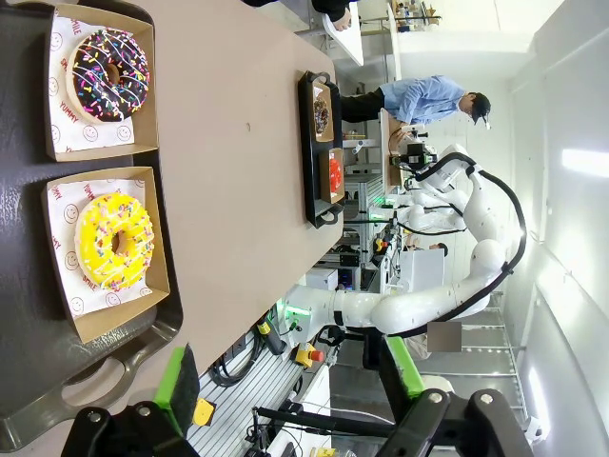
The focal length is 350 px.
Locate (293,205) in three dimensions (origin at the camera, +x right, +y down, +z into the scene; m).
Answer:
(-0.023, -0.061, 0.768)

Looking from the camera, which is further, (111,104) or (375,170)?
(375,170)

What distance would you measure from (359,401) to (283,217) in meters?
3.814

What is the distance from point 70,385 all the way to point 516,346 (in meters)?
4.745

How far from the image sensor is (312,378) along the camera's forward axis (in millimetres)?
1265

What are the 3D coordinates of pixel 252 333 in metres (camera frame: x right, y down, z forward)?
(-0.138, 0.273, 0.897)

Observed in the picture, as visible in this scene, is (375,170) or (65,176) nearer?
(65,176)

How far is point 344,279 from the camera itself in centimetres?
321.6

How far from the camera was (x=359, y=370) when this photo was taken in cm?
401.5

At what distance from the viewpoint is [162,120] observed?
383 millimetres

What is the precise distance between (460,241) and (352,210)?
6.220 ft

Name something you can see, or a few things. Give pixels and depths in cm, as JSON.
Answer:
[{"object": "sprinkled donut", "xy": [113, 66], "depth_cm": 26.2}, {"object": "yellow donut", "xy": [114, 242], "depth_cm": 30.3}]

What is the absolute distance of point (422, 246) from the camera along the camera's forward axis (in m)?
2.992

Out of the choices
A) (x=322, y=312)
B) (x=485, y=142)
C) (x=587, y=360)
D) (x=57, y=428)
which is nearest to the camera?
(x=57, y=428)

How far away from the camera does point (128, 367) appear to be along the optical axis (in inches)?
12.58

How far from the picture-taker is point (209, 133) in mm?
475

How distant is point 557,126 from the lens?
8.871ft

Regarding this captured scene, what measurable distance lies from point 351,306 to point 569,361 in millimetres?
2775
